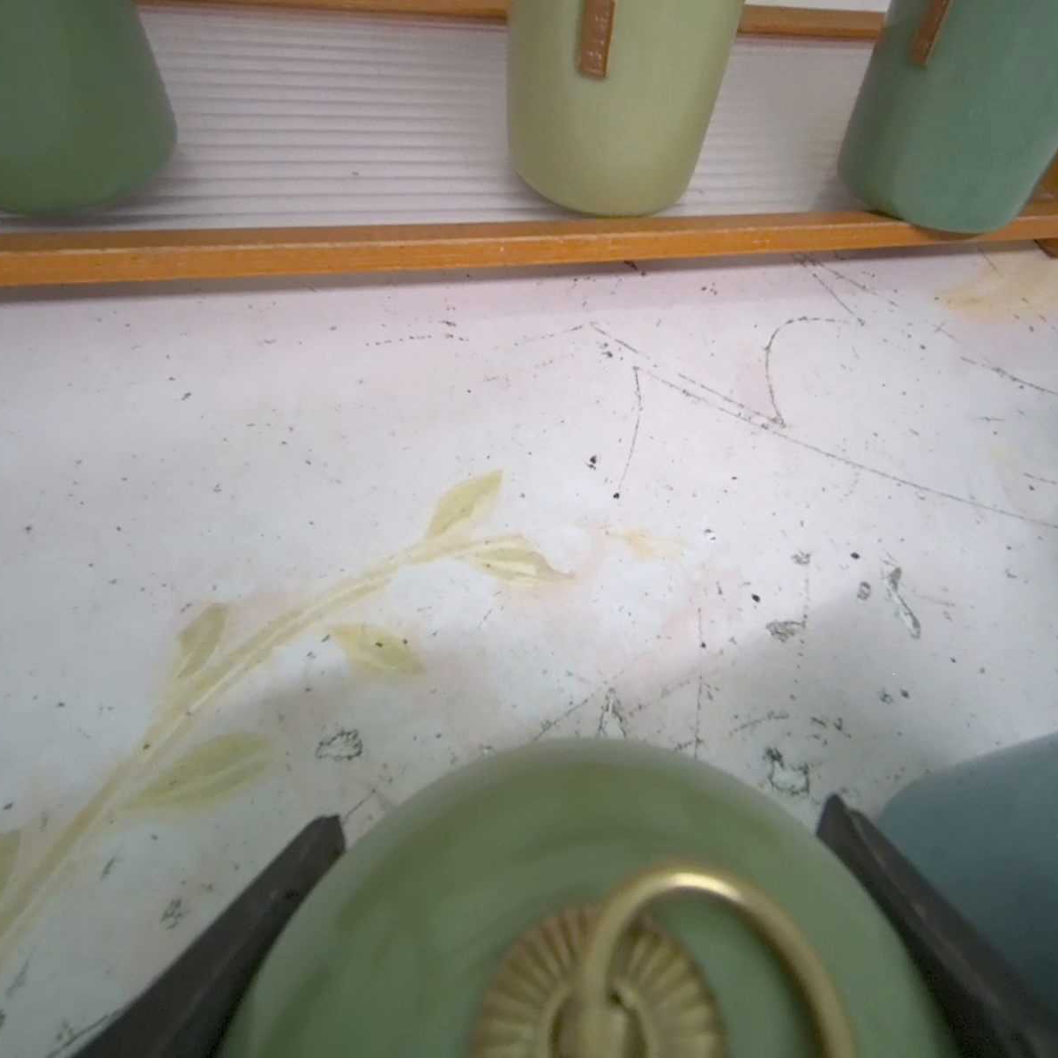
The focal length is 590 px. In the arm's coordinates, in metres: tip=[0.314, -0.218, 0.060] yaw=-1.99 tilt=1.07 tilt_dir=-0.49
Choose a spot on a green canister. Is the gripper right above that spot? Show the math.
Green canister: at (987, 71)
Spot straight below the gripper: (556, 878)
Error right in the image ≈ 0.132 m
Error up in the image ≈ 0.217 m
Image right, in the arm's axes = (cos(yaw), sin(yaw)) = (cos(-1.99), sin(-1.99)) = (-0.407, -0.913)
Image up, in the arm's axes = (-sin(yaw), cos(yaw)) = (0.913, -0.407)
Move = error right × image right + error up × image up = 0.132 × (-0.407, -0.913) + 0.217 × (0.913, -0.407) = (0.144, -0.209) m
New position = tip + move = (0.314, -0.218) + (0.144, -0.209) = (0.458, -0.427) m
Length of the move = √(0.144² + (-0.209)²) = 0.254 m
Lined up (within 0.02 m)? 0.254 ≥ 0.02, so no
